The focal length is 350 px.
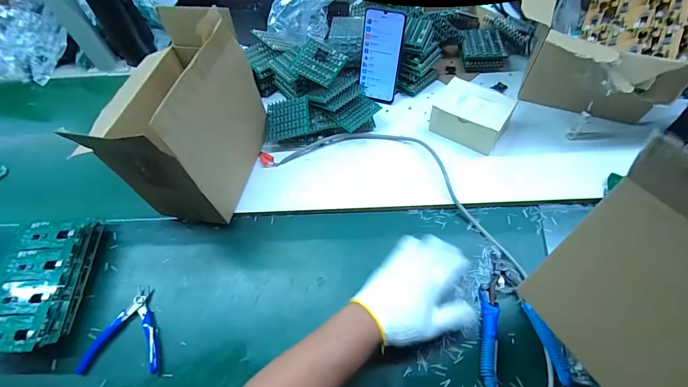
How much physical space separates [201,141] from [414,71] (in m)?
0.416

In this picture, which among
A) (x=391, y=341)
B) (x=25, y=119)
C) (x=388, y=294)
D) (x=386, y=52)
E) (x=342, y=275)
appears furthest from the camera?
(x=25, y=119)

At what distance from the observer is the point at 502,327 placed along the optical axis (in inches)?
18.63

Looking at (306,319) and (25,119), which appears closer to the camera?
(306,319)

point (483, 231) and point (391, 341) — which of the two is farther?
point (483, 231)

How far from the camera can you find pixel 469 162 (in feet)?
2.058

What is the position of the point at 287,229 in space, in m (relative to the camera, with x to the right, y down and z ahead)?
(-0.094, 0.059, 0.579)

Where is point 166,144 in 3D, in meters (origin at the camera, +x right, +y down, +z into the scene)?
(-0.207, -0.058, 0.412)

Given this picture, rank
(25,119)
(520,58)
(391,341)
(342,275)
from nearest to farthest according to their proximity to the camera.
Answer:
(391,341), (342,275), (520,58), (25,119)

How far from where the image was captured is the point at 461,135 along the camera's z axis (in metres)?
0.602

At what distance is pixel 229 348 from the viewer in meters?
0.487

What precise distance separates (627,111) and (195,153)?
0.722 m

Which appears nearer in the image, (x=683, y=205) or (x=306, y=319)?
(x=683, y=205)

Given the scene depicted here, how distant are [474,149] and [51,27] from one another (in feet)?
3.283

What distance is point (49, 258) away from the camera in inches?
20.38

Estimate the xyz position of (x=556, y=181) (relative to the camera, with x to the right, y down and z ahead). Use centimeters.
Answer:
(35.1, -1.9, 56.3)

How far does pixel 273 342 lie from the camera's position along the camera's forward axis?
492mm

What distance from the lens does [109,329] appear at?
503 mm

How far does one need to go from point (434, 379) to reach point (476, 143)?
380 millimetres

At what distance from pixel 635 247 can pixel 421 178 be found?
15.25 inches

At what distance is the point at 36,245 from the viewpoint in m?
0.533

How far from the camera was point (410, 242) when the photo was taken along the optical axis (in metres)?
0.541

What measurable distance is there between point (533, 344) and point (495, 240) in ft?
0.499
